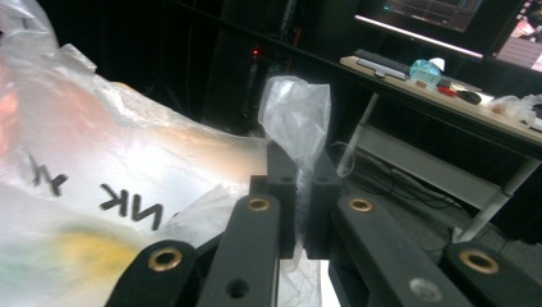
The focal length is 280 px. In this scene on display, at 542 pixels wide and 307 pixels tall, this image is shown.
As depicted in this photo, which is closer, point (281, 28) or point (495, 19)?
point (495, 19)

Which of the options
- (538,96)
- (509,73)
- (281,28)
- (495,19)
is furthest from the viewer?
(281,28)

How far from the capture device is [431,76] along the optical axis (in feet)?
3.48

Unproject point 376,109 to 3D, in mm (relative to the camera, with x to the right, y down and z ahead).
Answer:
(572, -238, 1498)

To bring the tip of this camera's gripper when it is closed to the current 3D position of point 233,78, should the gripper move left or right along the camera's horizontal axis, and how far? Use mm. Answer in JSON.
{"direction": "left", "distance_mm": 218}

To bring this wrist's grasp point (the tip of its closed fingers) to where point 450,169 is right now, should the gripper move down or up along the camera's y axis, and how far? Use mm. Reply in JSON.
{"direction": "down", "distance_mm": 76}

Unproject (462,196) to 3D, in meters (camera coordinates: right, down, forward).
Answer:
(0.984, 0.221, 1.416)

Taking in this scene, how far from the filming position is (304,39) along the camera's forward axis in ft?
6.29

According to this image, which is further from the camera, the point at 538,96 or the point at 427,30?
the point at 427,30

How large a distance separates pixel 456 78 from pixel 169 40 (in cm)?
153.2

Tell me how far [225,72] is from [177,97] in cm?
31.0

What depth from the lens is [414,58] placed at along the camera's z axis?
1557 mm

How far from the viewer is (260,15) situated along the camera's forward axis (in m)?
1.43

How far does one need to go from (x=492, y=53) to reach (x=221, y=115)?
4.412ft

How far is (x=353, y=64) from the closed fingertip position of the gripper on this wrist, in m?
1.09

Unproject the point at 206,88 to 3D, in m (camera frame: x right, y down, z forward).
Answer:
(-0.338, -0.340, 1.465)

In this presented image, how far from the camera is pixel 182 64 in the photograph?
1.45 meters

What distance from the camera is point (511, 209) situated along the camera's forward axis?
161.6 centimetres

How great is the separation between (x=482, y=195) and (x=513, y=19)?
2.590 feet

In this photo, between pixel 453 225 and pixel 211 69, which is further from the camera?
pixel 453 225

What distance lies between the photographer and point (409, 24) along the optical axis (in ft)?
4.21

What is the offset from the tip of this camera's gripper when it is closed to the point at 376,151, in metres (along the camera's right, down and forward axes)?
(0.594, -0.017, 1.466)

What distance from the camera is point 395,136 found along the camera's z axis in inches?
59.15

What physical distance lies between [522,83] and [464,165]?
0.48 metres

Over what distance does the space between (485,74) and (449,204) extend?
2.686 ft

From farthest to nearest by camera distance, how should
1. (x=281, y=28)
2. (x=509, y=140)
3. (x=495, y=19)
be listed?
(x=281, y=28) → (x=495, y=19) → (x=509, y=140)

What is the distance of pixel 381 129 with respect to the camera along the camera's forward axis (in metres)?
1.53
